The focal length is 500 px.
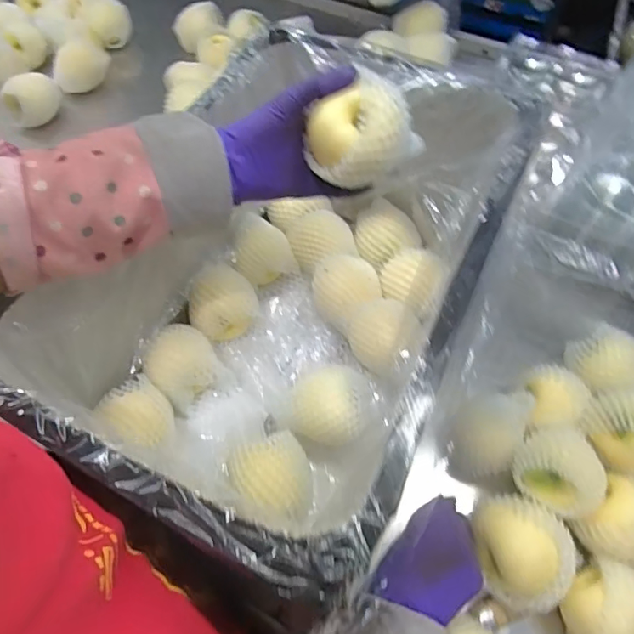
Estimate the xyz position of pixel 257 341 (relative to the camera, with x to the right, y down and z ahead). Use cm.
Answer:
(-7.7, 3.0, 62.9)

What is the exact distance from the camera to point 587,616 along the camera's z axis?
0.462m

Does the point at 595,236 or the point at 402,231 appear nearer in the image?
the point at 402,231

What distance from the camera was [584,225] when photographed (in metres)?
0.703

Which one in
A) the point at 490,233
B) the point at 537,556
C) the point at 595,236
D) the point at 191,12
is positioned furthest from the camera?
the point at 191,12

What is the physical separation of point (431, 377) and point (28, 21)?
1029 millimetres

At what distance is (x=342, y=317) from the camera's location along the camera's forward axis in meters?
0.612

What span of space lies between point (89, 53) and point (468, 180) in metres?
0.785

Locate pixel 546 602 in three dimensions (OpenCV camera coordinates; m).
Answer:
(0.204, 0.256, 0.466)

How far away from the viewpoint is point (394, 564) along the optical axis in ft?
1.481

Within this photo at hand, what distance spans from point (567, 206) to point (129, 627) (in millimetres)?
695

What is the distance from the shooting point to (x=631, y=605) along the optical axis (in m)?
0.452

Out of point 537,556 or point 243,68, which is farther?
point 243,68

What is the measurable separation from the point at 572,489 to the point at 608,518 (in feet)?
0.159

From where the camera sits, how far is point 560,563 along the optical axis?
1.517 feet

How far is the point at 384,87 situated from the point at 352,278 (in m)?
0.261

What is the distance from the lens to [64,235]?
35.1 centimetres

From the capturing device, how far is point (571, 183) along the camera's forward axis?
2.238ft

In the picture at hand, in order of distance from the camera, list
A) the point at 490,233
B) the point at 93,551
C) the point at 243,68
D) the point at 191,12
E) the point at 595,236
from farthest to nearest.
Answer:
the point at 191,12
the point at 595,236
the point at 243,68
the point at 490,233
the point at 93,551

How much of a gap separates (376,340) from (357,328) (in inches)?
1.34

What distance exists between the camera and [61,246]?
0.356 m

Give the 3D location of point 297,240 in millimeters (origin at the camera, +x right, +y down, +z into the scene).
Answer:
(-28, -103, 664)

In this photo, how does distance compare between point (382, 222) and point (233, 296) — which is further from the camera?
point (382, 222)
